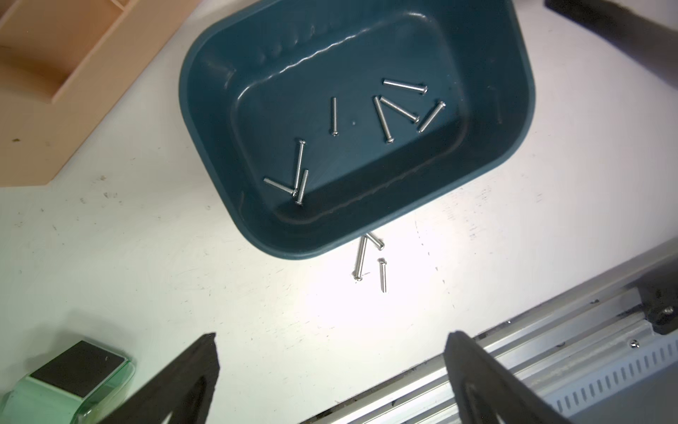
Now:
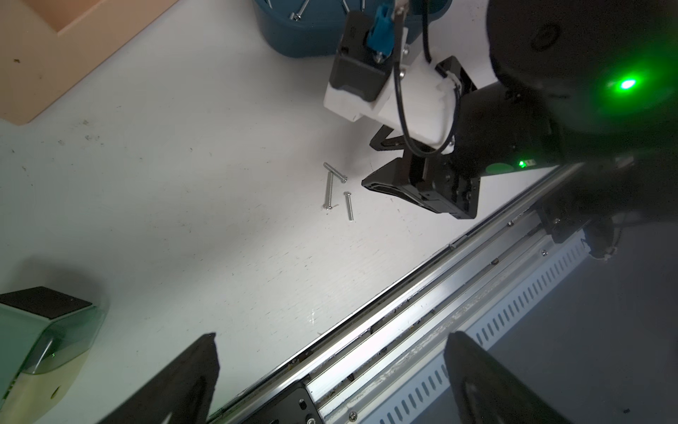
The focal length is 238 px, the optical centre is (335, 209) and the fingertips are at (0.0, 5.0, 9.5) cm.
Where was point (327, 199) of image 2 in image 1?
[357, 267]
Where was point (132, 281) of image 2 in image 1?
[158, 338]
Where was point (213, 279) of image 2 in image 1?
[233, 342]
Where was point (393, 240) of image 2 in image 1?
[432, 314]
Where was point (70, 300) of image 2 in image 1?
[104, 359]
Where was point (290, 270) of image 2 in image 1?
[310, 339]
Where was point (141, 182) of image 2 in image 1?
[161, 243]
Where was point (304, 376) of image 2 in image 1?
out of view
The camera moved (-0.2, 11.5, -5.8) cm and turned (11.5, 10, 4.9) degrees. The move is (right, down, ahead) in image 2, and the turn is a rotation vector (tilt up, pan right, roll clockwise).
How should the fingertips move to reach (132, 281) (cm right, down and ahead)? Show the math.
In image 1: (158, 338)
Lens distortion: small
With the camera's turn undone = (158, 338) rotated by (-11.5, -10, -4.9) degrees = (61, 466)
Shift in y = 466 - 281 = 185 px
Pixels from centre = 466 - 209 = 257 px
Depth = (focal length * move down - pixels from centre * move ahead) / shift = (238 * 11.5 - 257 * (-5.8)) / 185 = (2737 - (-1490.6)) / 185 = 4227.6 / 185 = 22.9 cm
Right of the camera ~ -19.5 cm
Down from the camera ~ 6.5 cm
Offset = (right, down, depth) - fingertips = (-19.5, 6.5, 22.9) - (0.0, 5.0, 9.5) = (-19.5, 1.5, 13.4) cm
Between the fingers? no
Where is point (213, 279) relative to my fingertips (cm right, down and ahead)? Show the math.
In image 1: (233, 342)
Lens distortion: small
With the camera's turn undone = (233, 342) rotated by (-11.5, -10, -4.9) degrees = (174, 447)
Shift in y = 447 - 279 = 168 px
Pixels from centre = 447 - 209 = 238 px
Depth = (focal length * move down - pixels from centre * move ahead) / shift = (238 * 11.5 - 238 * (-5.8)) / 168 = (2737 - (-1380.4)) / 168 = 4117.4 / 168 = 24.5 cm
Right of the camera ~ -12.5 cm
Down from the camera ~ 6.8 cm
Offset = (right, down, depth) - fingertips = (-12.5, 6.8, 24.5) - (0.0, 5.0, 9.5) = (-12.5, 1.8, 15.0) cm
Between the fingers? no
